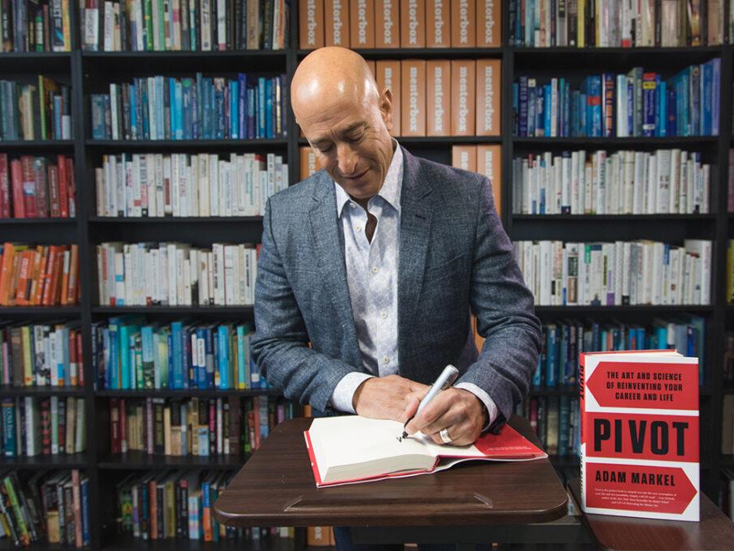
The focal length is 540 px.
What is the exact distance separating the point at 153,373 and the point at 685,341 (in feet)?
7.72

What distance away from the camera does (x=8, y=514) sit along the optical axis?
2.43 m

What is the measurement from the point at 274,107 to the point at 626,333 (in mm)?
1835

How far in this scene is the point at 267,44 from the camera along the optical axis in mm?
2307

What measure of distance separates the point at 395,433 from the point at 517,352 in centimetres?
31

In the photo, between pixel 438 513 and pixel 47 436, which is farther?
pixel 47 436

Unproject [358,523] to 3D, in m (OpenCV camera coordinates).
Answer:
(-0.01, 0.31, 0.67)

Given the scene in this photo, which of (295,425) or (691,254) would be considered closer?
(295,425)

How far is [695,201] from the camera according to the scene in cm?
229

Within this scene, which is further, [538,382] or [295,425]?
[538,382]

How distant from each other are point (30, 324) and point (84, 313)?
35 cm

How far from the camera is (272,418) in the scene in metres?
2.45

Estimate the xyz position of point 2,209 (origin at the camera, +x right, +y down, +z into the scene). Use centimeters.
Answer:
(-161, -29, 240)

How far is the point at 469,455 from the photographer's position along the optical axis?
80 cm

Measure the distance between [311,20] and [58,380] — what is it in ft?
6.33

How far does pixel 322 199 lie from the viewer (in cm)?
120

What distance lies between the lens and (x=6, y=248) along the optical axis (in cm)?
238

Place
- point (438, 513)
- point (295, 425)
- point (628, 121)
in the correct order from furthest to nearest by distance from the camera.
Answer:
point (628, 121), point (295, 425), point (438, 513)

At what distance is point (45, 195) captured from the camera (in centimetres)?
239

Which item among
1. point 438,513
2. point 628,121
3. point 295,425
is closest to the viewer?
point 438,513

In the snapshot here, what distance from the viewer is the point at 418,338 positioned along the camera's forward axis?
1144 mm

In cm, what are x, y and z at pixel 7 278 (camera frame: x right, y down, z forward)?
(-158, 1, 240)

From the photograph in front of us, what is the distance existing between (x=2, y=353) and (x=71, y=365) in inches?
12.4
